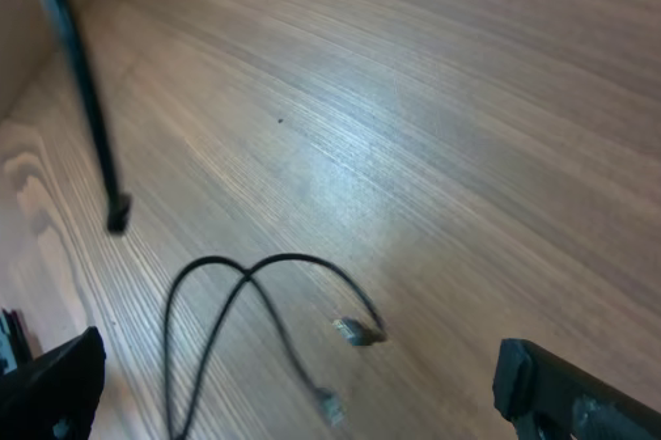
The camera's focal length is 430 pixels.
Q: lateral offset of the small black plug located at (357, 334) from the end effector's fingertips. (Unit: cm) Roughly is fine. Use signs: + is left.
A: -4
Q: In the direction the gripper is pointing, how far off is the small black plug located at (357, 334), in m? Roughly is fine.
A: 0.22
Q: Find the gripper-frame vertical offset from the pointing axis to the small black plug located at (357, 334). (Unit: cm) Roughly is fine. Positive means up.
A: -19
